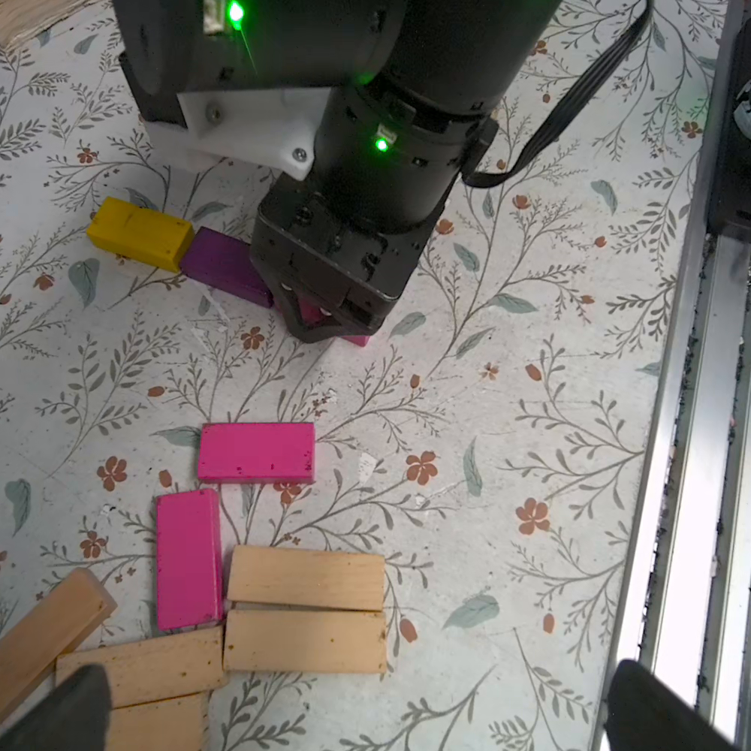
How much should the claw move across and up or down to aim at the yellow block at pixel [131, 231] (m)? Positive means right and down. (-0.136, -0.035)
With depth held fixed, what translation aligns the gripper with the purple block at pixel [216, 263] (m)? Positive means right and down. (-0.083, -0.020)
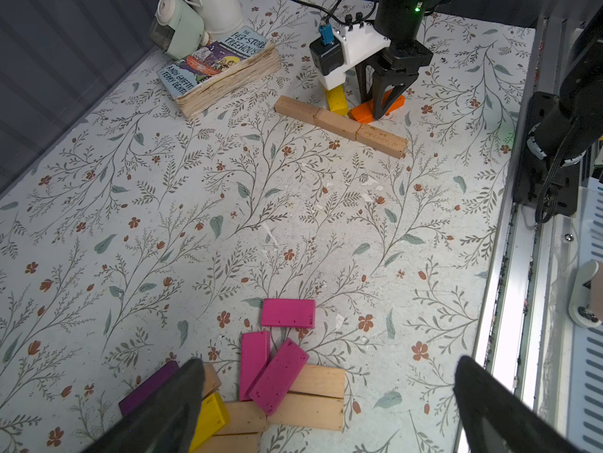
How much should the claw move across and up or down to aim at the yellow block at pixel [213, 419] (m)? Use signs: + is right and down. (-0.108, +0.172)
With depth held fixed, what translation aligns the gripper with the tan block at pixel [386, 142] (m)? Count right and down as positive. (+0.087, -0.021)
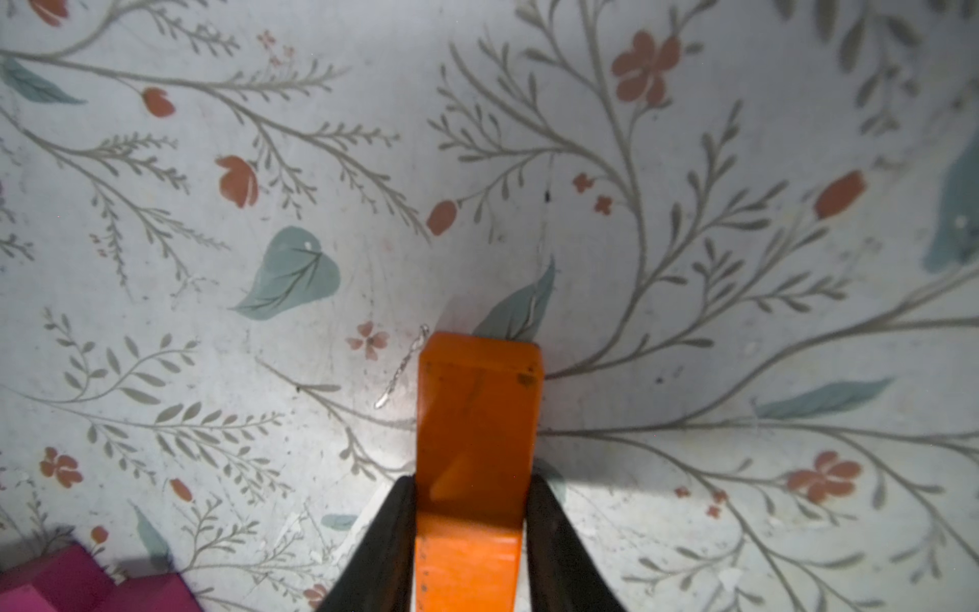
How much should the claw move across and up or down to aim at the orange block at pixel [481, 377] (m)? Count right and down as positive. (+0.001, -0.039)
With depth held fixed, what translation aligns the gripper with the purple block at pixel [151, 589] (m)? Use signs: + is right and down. (-0.122, +0.061)
